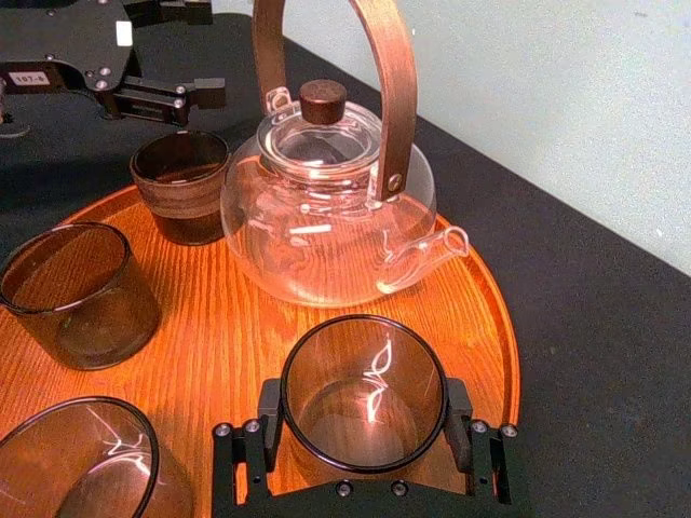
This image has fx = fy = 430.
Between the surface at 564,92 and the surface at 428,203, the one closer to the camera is the surface at 428,203.
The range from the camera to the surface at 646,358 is 10.4 inches.
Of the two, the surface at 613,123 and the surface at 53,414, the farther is the surface at 613,123.
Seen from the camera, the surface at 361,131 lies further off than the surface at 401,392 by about 1.7 inches.
